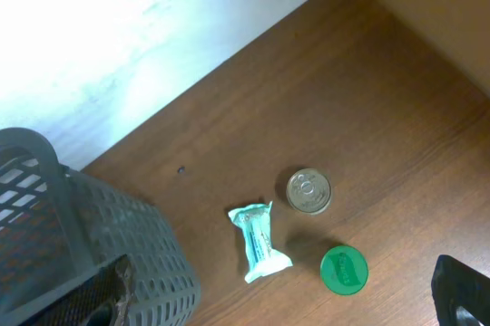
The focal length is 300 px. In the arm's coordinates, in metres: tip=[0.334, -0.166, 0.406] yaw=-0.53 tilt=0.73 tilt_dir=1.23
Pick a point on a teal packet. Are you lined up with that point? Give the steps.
Teal packet: pixel (268, 261)
Where the gripper would land if lowered straight down: (325, 253)
Offset right in the picture ~ -0.091 m
Offset up in the picture ~ -0.014 m
Picture right, in the arm's axes = (cos(yaw), sin(yaw)) = (cos(-0.53), sin(-0.53)) = (0.863, -0.506)
Picture up, in the arm's axes = (-sin(yaw), cos(yaw)) = (0.506, 0.863)
Move = offset right * picture right + offset up * picture up = -0.091 * (0.863, -0.506) + (-0.014) * (0.506, 0.863) = (-0.086, 0.034) m
Target = tip + move = (0.334, -0.166) + (-0.086, 0.034) = (0.248, -0.132) m
Distance to move = sqrt((-0.086)**2 + 0.034**2) = 0.092 m
Lined up (within 0.02 m)? 0.092 >= 0.02, so no
